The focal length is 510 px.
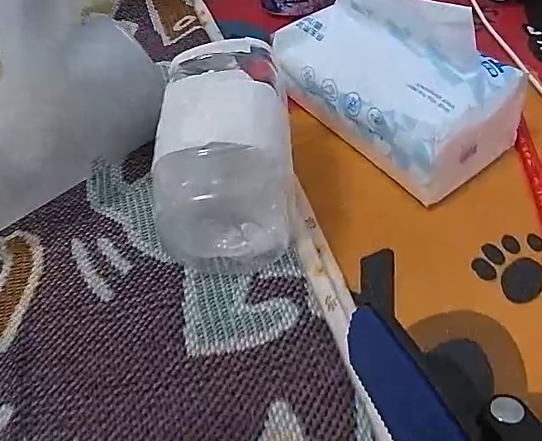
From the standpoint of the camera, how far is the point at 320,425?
0.598 feet

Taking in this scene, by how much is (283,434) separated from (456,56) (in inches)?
7.46

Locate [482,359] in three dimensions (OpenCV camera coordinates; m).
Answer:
(0.097, 0.063, 0.209)

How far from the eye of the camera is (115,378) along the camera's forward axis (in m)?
0.205

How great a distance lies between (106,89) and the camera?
25.1 centimetres

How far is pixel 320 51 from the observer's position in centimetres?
29.0

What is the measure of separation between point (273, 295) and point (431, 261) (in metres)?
0.084

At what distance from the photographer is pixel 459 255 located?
0.248 metres

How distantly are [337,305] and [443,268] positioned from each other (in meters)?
0.062

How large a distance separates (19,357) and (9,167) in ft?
0.327

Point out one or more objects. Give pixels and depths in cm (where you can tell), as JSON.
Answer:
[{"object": "cloth", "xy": [149, 421], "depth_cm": 19.1}, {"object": "clear jar", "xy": [223, 156]}, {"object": "frosted cup", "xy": [0, 173], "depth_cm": 23.7}, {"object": "tissue pack", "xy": [396, 98], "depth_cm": 25.0}]

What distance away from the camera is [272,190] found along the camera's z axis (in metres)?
0.215

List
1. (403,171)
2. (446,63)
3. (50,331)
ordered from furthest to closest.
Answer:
(403,171), (446,63), (50,331)

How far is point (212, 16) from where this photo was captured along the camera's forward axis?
446 millimetres

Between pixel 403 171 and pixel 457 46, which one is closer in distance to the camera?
pixel 457 46

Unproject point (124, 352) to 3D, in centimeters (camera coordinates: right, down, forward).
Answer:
(-6.3, 6.0, 21.4)

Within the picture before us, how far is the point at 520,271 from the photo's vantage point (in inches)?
9.29

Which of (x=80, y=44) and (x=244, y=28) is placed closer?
(x=80, y=44)
